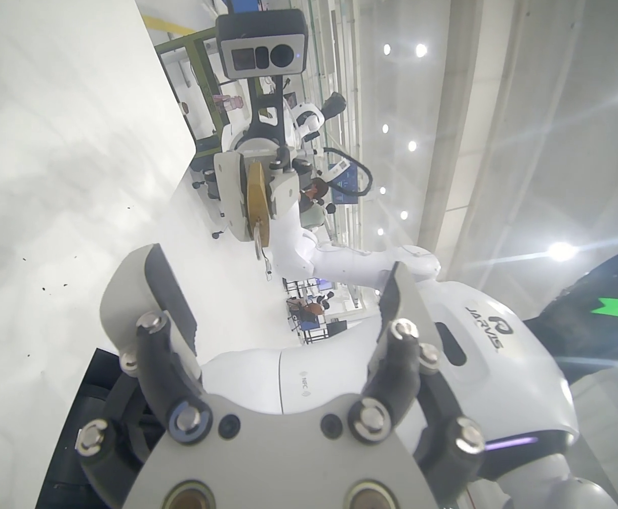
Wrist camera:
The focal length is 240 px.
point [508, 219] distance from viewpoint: 3.8 m
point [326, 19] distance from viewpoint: 4.0 m
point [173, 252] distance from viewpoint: 1.5 m
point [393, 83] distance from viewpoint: 4.2 m
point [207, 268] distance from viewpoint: 2.0 m
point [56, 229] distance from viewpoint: 0.2 m
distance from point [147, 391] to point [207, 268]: 2.1 m
